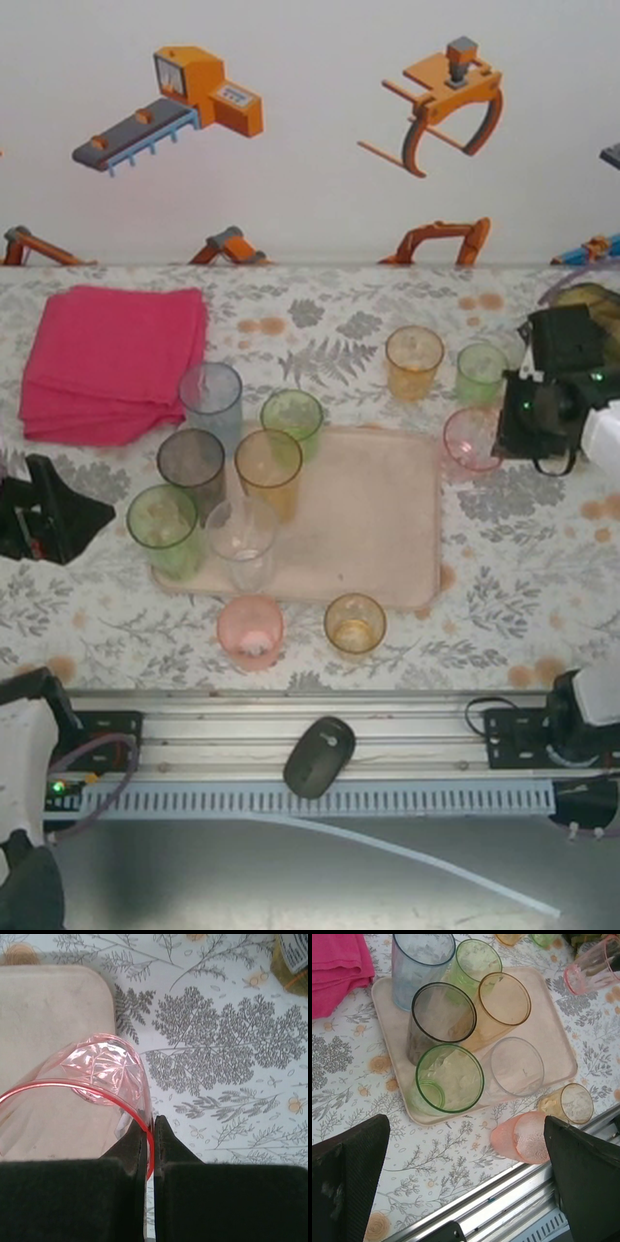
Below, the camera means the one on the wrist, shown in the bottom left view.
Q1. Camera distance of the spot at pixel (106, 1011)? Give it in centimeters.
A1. The spot at pixel (106, 1011) sits about 25.0 cm away.

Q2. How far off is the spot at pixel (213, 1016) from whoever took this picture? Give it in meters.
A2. It's roughly 0.236 m from the lens.

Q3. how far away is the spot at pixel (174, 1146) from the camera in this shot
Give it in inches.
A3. Somewhere near 3.7 in.

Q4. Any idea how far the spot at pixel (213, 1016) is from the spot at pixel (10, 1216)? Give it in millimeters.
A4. It comes to 233 mm.

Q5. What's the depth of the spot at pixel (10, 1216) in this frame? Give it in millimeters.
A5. Looks like 31 mm.

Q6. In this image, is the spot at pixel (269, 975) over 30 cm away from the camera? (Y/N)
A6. N.

